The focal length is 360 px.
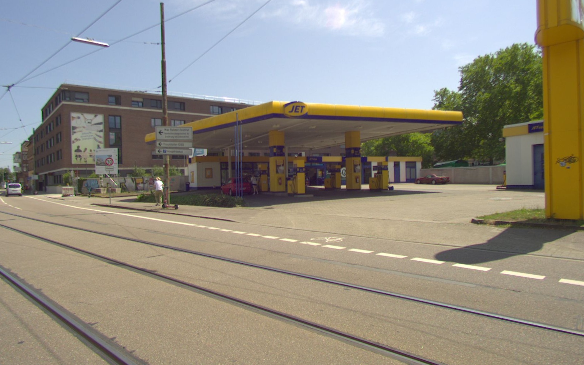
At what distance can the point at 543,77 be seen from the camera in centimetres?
983

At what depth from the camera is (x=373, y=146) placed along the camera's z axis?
53659mm

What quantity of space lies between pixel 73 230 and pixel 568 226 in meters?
13.7

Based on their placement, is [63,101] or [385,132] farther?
[63,101]

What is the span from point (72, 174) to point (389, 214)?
50545 millimetres

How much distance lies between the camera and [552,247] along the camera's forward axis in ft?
24.5

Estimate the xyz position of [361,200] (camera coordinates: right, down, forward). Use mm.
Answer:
(3693, 943, 19487)

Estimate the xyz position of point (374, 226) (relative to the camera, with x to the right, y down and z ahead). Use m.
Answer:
(2.40, 1.26, 10.68)

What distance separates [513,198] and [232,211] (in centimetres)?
1359

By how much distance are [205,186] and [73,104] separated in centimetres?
3527

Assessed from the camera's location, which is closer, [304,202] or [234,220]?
[234,220]

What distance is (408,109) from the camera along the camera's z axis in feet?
78.7

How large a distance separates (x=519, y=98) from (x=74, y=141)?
212 ft

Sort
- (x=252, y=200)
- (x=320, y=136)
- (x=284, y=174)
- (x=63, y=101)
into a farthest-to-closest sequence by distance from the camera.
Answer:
(x=63, y=101), (x=320, y=136), (x=284, y=174), (x=252, y=200)

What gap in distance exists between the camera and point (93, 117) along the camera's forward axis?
5858cm

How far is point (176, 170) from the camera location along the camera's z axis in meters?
67.6

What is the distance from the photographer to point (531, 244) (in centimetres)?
775

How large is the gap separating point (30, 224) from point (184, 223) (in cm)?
588

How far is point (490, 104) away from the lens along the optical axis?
158ft

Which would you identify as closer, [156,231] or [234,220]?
[156,231]

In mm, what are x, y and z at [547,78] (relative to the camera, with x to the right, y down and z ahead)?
(6644, -2627, 9828)

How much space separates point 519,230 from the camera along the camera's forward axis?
9.20m

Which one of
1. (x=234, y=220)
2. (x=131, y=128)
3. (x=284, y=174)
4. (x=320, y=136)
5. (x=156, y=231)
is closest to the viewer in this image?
(x=156, y=231)
